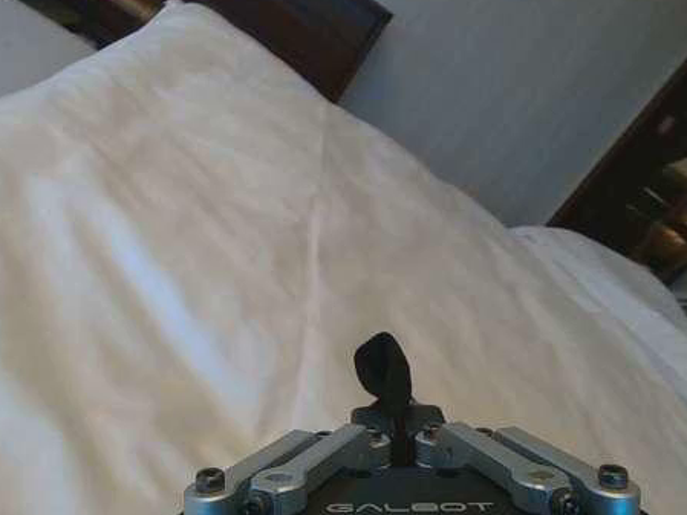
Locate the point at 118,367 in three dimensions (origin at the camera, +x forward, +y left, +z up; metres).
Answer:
(0.313, 0.116, -0.057)

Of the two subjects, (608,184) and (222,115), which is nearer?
(222,115)

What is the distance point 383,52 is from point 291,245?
2936mm

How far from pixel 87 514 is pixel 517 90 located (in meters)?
3.49

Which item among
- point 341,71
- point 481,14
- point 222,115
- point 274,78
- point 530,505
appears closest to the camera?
point 530,505

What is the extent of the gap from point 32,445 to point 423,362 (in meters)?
0.34

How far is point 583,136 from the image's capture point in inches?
138.27

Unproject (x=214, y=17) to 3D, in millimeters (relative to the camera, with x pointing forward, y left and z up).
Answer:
(1355, 283, 530)

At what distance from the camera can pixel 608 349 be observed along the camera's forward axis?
3.148 feet

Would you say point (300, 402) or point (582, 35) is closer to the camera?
point (300, 402)

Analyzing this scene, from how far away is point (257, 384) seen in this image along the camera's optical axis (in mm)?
363

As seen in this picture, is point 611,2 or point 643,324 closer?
point 643,324

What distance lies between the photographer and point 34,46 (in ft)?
3.56

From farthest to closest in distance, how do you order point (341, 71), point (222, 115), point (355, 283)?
1. point (341, 71)
2. point (222, 115)
3. point (355, 283)

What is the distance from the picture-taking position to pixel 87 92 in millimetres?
601

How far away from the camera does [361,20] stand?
273.7 centimetres

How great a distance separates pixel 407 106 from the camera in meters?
3.38

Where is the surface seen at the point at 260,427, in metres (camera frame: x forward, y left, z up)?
(0.339, 0.046, -0.096)

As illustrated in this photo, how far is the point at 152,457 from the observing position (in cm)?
27.1

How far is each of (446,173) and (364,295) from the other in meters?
3.10

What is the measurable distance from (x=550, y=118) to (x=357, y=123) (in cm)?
248.6

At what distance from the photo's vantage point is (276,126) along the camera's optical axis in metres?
0.87

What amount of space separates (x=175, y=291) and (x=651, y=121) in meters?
3.57
